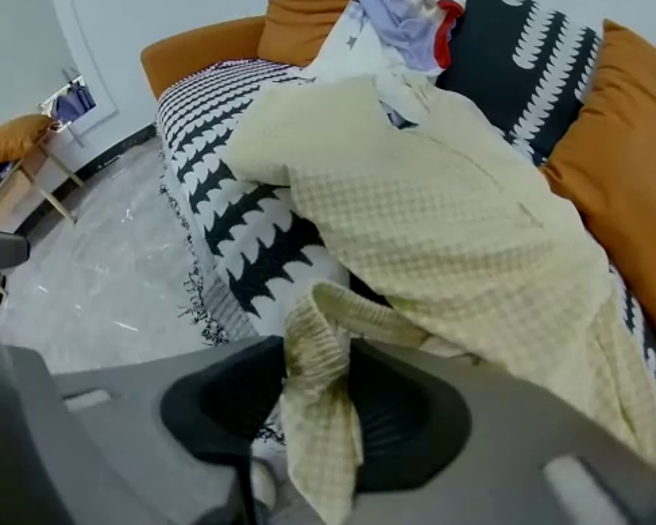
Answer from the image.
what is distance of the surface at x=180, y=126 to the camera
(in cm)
Looks like 26.1 centimeters.
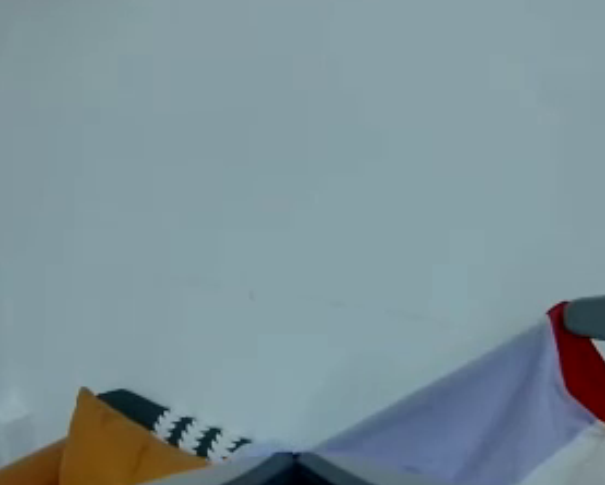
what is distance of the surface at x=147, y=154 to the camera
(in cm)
Looks like 63.9 centimeters.
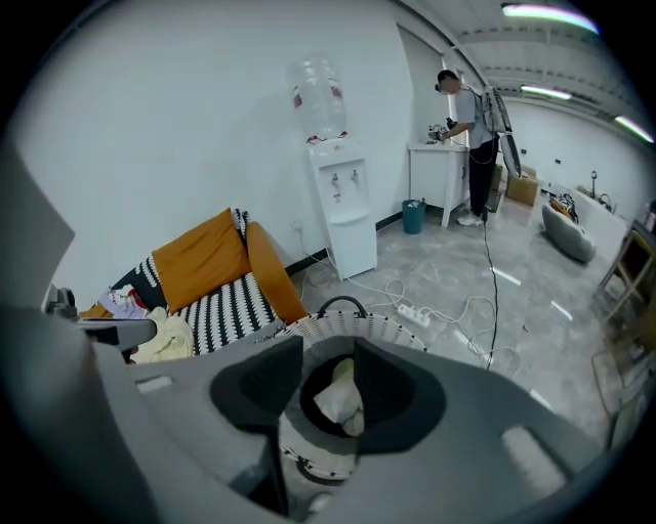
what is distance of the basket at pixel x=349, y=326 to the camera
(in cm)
Looks like 44.3 centimeters.
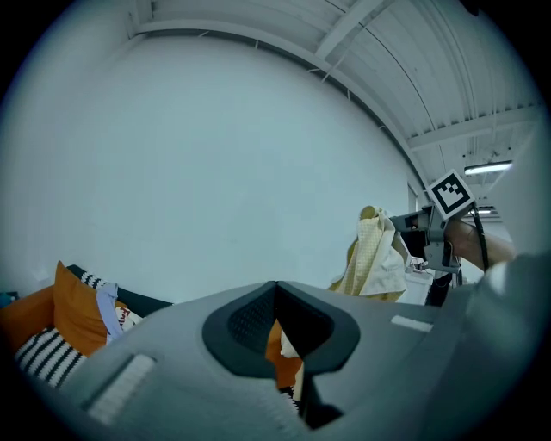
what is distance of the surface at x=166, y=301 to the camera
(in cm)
Looks like 47.2 centimeters.
